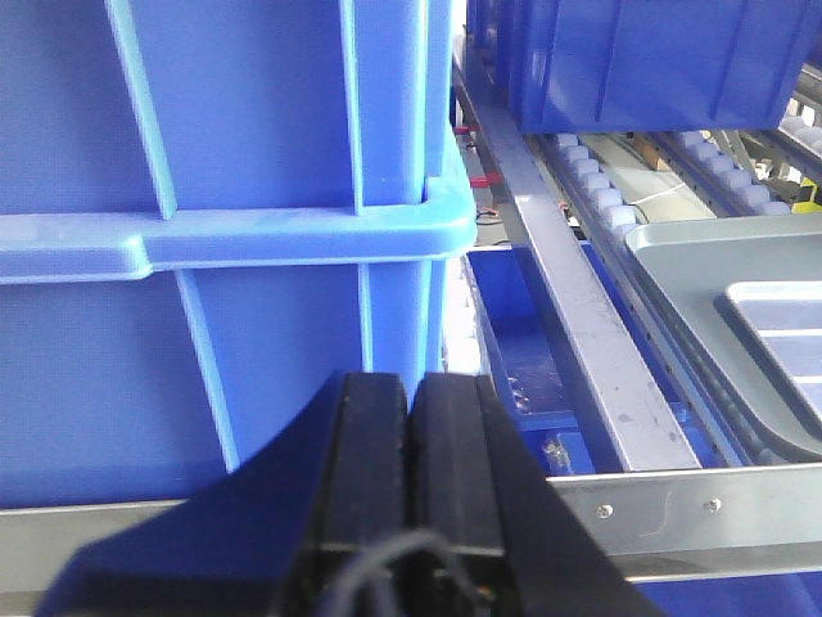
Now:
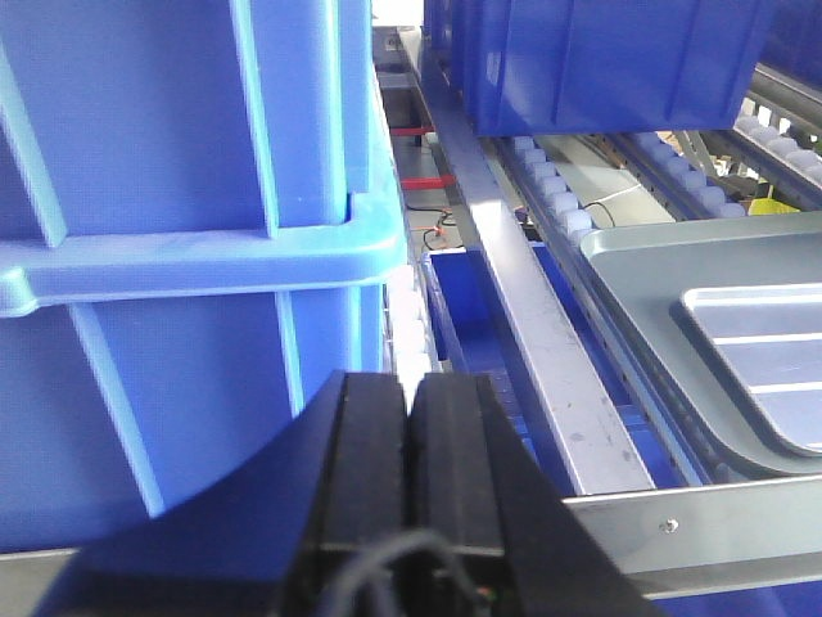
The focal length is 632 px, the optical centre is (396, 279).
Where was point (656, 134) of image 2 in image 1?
[701, 133]
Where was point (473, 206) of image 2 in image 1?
[519, 201]
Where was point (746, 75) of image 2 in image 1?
[793, 76]
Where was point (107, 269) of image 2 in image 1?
[213, 238]
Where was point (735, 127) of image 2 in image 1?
[780, 128]
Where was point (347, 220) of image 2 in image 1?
[424, 200]
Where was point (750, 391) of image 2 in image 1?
[795, 381]
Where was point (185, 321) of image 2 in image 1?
[274, 290]
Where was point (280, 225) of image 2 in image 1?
[365, 203]
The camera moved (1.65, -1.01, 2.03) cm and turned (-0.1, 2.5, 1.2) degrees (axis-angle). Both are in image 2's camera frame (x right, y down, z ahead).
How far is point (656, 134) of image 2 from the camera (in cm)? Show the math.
Same point in image 1: (701, 133)
Lens distortion: small
Without the rotation = (701, 133) rotated by (0.1, -2.5, -1.2) degrees = (665, 129)
Disparity in x = 665 - 656 = 9 px, too small to triangulate
Depth by eye ~ 71.9 cm
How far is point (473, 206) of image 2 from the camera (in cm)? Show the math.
Same point in image 1: (519, 201)
Lens distortion: small
Without the rotation = (519, 201) rotated by (0.1, -2.5, -1.2) degrees = (489, 198)
Disparity in x = 489 - 473 = 16 px
Pixels from centre = 489 - 396 = 93 px
Depth = (focal length * move right - pixels from centre * move ahead) / disparity = (632 * 1.65 - 93 * 2.03) / 16 = (1042.8 - 188.79) / 16 = 854.01 / 16 = 53.4 cm
